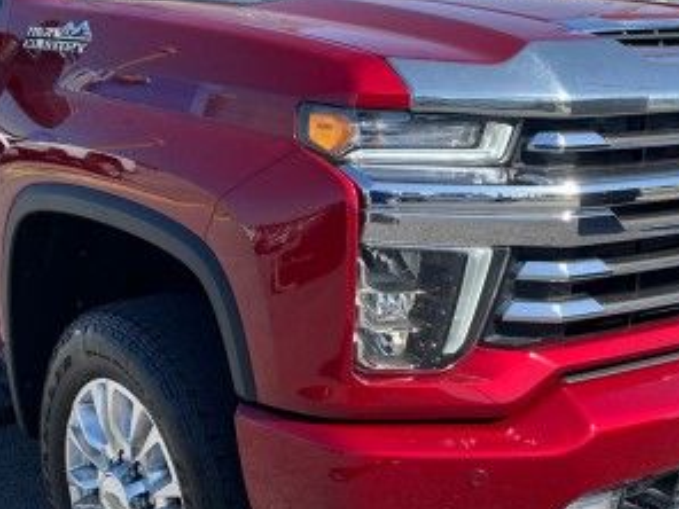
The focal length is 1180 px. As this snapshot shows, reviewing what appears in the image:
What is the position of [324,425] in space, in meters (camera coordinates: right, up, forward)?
(-0.03, -0.30, 2.10)

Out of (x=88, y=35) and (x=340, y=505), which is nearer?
(x=340, y=505)

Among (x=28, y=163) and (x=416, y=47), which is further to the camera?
(x=28, y=163)

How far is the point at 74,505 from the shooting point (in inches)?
112

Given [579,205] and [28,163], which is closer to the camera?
[579,205]

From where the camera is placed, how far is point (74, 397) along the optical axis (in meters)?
2.74

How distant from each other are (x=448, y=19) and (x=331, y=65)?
0.45m

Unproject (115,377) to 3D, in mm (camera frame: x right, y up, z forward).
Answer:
(-483, -265, 2534)

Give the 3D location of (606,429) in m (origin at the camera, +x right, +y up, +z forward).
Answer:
(0.48, -0.31, 2.12)

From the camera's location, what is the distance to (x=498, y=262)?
82.2 inches

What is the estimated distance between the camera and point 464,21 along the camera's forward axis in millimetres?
2413

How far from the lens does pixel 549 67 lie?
2.12 m

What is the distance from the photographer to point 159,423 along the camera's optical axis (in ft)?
7.90

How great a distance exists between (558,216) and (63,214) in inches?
49.6

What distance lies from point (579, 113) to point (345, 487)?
0.78m

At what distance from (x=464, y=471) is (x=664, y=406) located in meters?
0.43

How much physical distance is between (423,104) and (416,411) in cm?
54

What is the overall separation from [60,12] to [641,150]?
146 centimetres

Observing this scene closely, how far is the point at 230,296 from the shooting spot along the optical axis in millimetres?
2212

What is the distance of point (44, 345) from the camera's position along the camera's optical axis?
10.1 feet

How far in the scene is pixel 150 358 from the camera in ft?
7.92
